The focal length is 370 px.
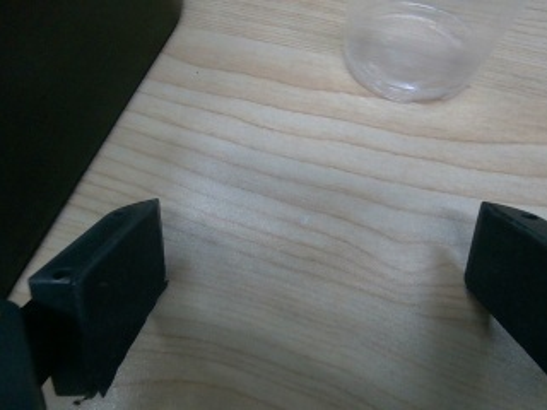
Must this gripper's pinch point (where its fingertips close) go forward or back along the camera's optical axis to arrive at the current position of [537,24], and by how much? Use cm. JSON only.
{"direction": "forward", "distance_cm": 3.2}

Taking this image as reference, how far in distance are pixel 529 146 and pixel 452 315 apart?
6.4cm

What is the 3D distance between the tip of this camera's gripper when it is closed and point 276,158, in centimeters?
2.4

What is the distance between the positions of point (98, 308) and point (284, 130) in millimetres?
81

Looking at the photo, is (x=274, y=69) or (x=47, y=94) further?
(x=274, y=69)

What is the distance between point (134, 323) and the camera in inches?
2.99

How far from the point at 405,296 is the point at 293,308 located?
0.098 ft

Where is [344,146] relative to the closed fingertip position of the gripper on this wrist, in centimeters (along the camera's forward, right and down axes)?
(0.7, 1.3, -2.5)

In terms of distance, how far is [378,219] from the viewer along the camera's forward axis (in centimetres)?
10.8

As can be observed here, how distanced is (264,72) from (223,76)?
0.015 meters

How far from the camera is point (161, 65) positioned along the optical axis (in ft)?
0.453

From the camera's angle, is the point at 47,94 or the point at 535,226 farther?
the point at 47,94

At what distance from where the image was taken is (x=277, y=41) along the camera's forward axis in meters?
0.143

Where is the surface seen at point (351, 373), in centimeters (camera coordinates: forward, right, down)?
(8.9, 1.9, 4.1)

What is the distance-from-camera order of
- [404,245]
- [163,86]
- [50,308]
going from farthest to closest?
[163,86] > [404,245] > [50,308]

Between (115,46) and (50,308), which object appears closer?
(50,308)

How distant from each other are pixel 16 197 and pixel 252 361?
0.234 ft

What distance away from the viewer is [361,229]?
4.18 inches

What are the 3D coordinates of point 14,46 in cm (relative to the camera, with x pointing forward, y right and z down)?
(8.3, -5.8, -3.5)

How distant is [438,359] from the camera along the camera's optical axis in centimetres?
9.0

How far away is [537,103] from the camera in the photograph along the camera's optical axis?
0.126 metres

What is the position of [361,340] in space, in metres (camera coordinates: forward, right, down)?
(0.092, 0.022, 0.034)

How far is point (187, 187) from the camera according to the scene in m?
0.114

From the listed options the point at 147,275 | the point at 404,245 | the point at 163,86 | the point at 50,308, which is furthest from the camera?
the point at 163,86

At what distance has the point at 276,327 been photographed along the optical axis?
0.310 ft

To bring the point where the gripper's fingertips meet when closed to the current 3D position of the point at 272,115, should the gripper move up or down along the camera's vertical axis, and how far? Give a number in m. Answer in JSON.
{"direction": "up", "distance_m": 0.037}
